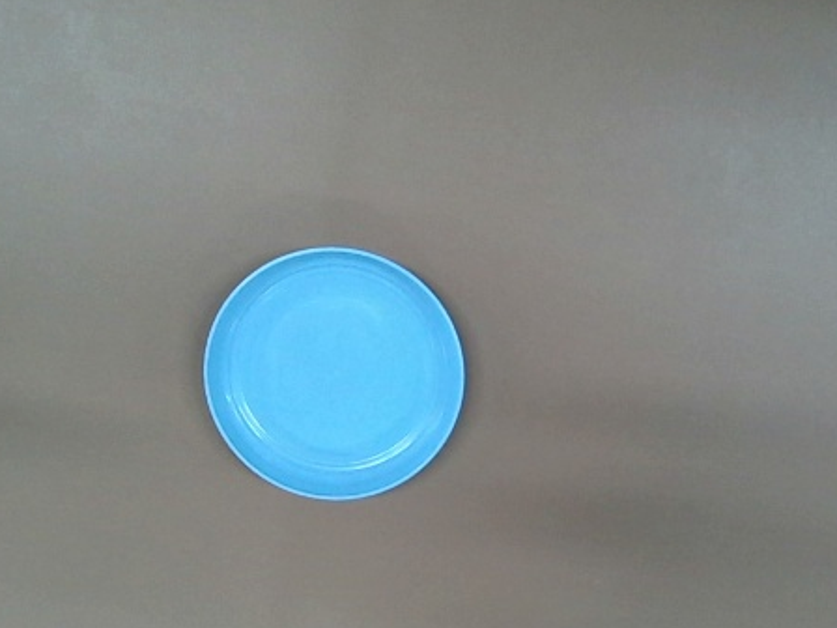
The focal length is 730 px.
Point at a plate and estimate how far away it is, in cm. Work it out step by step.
Location: (333, 372)
Edges: (204, 373), (466, 373)
Size in pixels = 466 - 204 = 262 px
True size: about 20.1 cm
Depth = focal length * true size / size in pixels = 730 * 20.1 / 262 = 56.0 cm
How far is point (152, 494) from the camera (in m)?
0.597
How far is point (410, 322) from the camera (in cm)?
55.8
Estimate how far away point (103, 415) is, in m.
0.578
